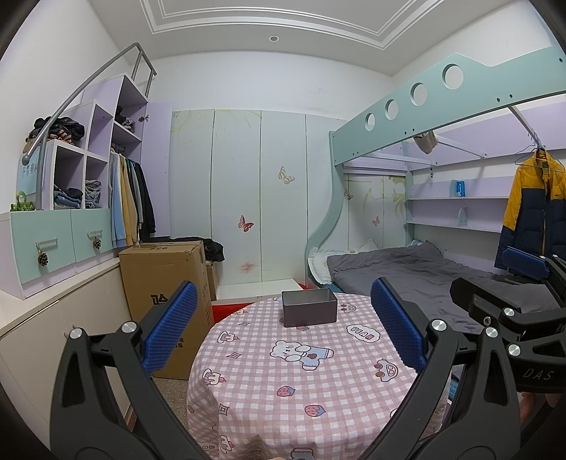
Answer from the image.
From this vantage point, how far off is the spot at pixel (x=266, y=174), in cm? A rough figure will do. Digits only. 174
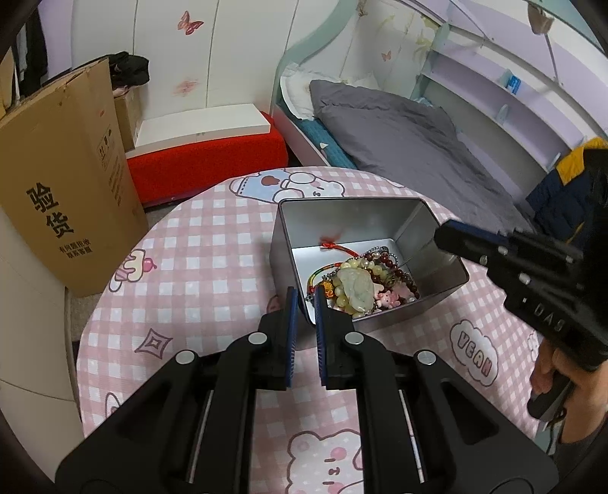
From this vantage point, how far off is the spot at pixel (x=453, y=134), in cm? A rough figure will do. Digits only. 126
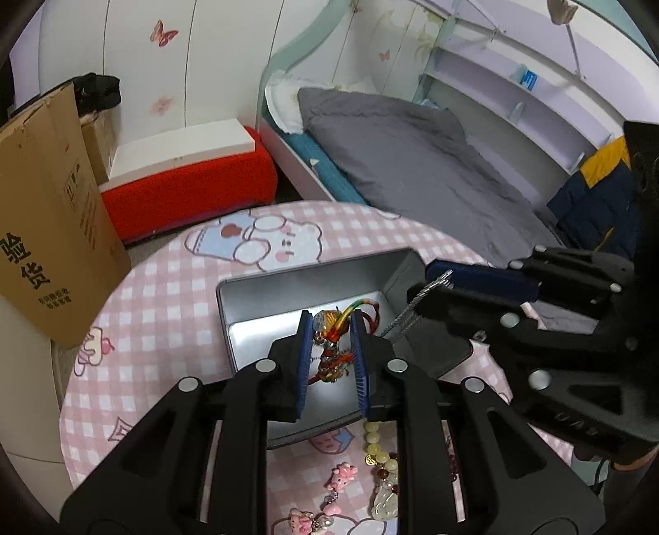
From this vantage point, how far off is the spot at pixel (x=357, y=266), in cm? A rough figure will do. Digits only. 17
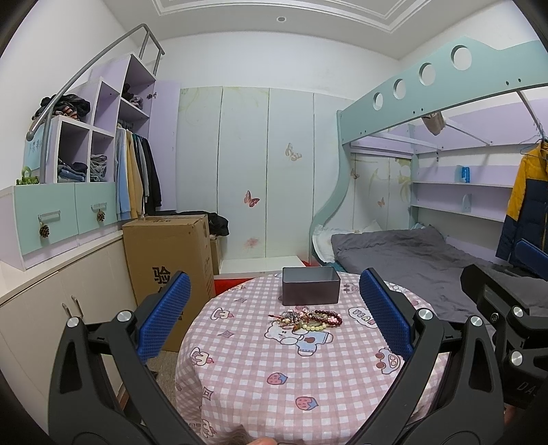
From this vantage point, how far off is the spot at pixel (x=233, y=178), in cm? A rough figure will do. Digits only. 164
